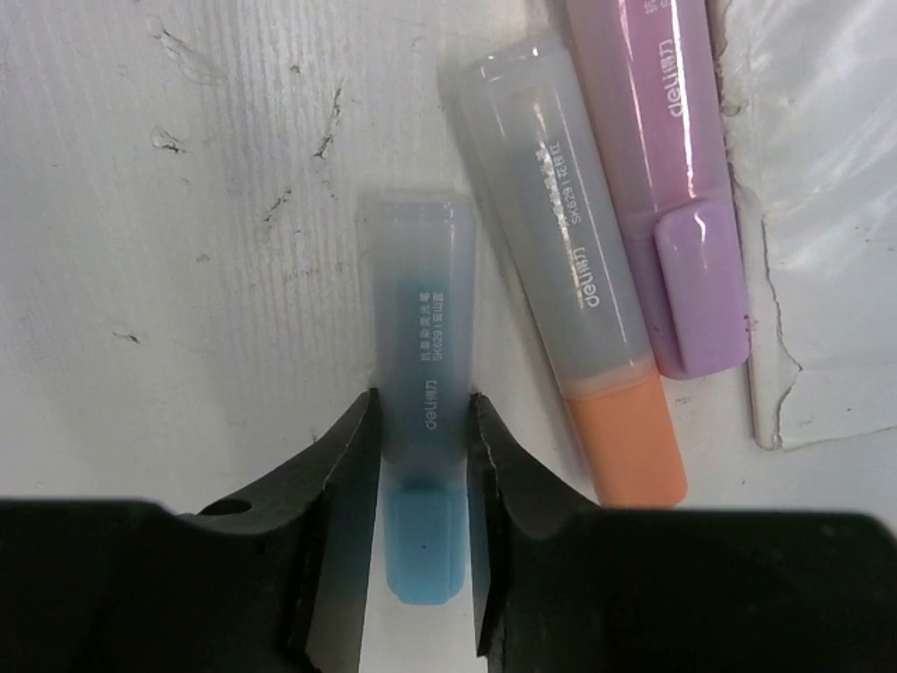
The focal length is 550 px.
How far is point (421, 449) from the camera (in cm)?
14.0
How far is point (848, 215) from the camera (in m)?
0.122
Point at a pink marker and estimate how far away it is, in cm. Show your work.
Position in the image: (642, 49)
Edges: (611, 192), (727, 171)
Size in the image = sqrt((727 - 611)**2 + (192 - 171)**2) = 118 px
Actual size ~ 2.4 cm
Distance from the camera = focal length * actual size / size in the image = 550 * 2.4 / 118 = 11.2 cm
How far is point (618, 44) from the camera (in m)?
0.104
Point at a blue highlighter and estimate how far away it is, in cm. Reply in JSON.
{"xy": [422, 232], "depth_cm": 12.2}
